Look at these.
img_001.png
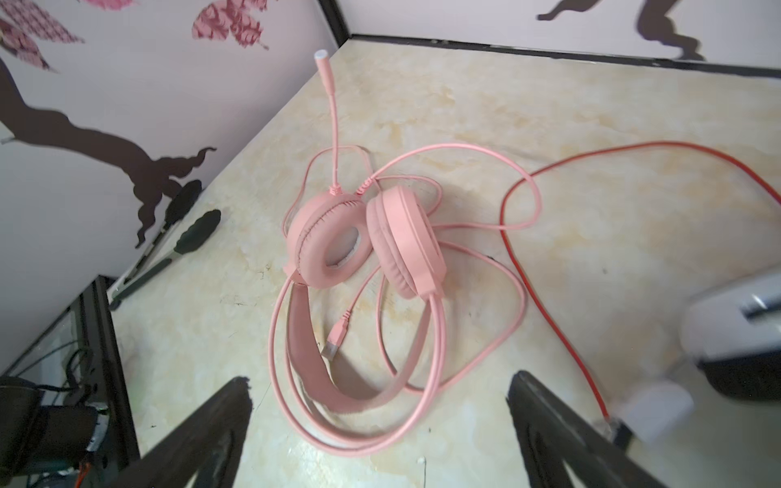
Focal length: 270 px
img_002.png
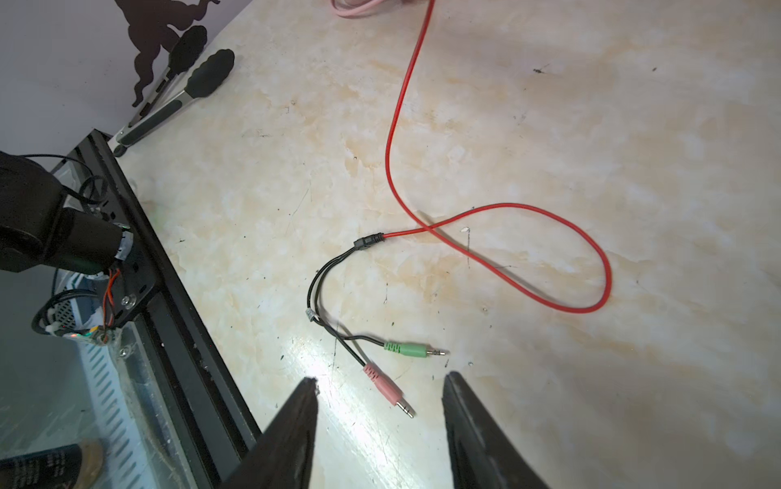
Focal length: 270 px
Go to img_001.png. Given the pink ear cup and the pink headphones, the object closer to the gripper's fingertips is the pink headphones.
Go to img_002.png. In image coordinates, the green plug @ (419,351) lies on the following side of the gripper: right.
